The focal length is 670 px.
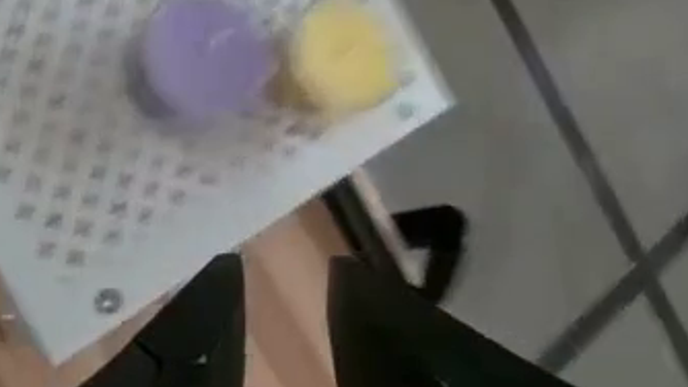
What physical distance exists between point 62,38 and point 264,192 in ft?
0.35

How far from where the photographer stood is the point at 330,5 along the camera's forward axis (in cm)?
27.9

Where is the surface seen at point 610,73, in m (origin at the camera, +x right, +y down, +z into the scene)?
(0.838, -0.390, 2.289)

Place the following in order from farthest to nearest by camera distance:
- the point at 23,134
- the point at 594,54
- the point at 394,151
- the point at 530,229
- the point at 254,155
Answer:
the point at 594,54 > the point at 530,229 > the point at 394,151 > the point at 254,155 > the point at 23,134

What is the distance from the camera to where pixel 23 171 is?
0.24 m

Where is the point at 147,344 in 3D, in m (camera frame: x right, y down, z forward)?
(-0.022, 0.017, 0.071)

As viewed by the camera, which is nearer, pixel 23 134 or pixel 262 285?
pixel 23 134

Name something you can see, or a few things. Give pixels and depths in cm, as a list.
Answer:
- yellow candle (340,54): 27.7 cm
- purple candle (204,54): 24.7 cm

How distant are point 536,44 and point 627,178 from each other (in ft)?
1.68

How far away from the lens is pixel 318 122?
0.31 metres

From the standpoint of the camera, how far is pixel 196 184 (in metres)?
0.27

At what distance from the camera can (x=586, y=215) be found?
82.24 inches

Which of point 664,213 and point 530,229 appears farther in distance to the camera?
point 664,213

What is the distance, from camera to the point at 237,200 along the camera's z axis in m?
0.28

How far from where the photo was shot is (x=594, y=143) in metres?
2.18

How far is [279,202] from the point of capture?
0.967 feet

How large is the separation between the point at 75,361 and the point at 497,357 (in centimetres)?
36.9

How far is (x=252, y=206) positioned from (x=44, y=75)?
10.2 centimetres
